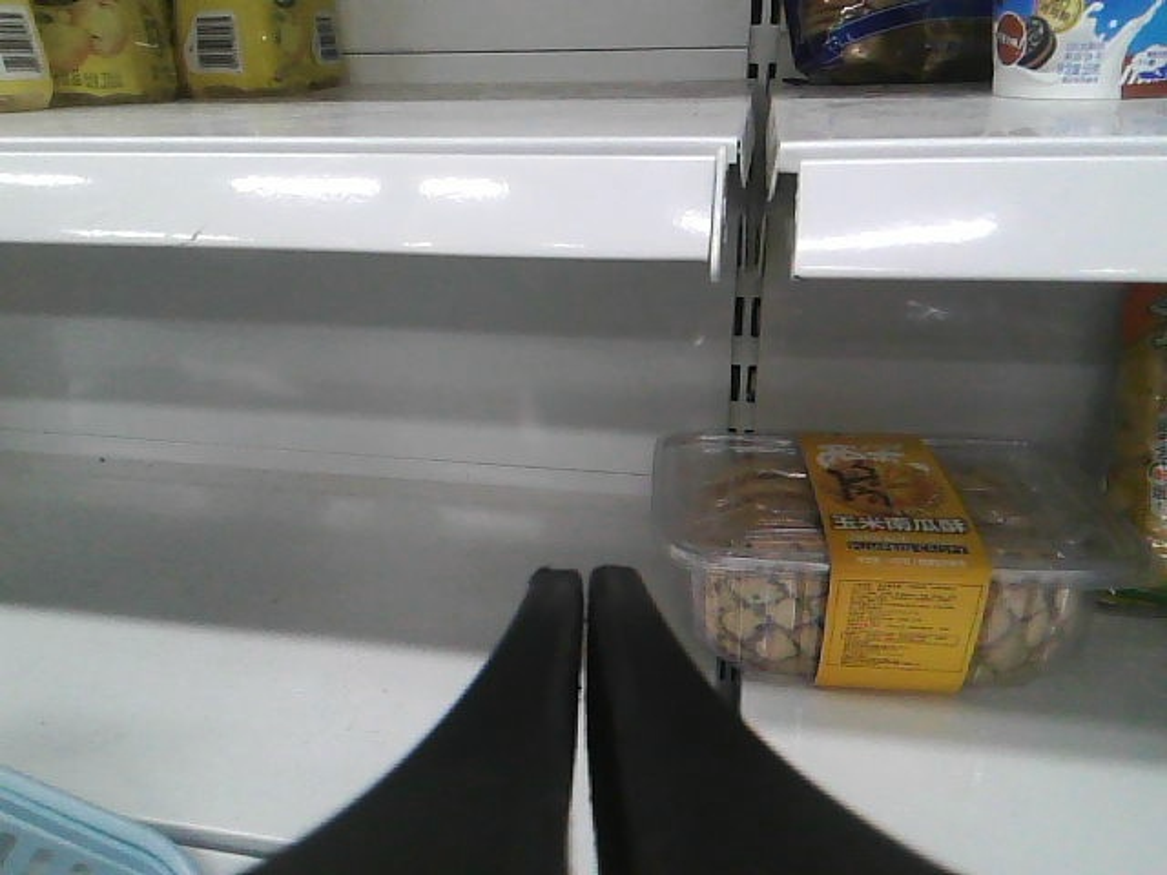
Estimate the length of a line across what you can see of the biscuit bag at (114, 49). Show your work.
True size: about 6.3 cm
Edges: (46, 53), (172, 47)
Size in pixels = sqrt((172 - 46)^2 + (53 - 47)^2) = 126 px
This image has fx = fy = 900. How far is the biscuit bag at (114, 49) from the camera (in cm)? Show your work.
Depth = focal length * true size / size in pixels = 900 * 6.3 / 126 = 45.0 cm
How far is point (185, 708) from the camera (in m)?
0.485
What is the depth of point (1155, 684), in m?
0.479
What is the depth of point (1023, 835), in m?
0.392
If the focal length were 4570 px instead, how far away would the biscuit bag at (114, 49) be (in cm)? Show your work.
Depth = focal length * true size / size in pixels = 4570 * 6.3 / 126 = 228.5 cm
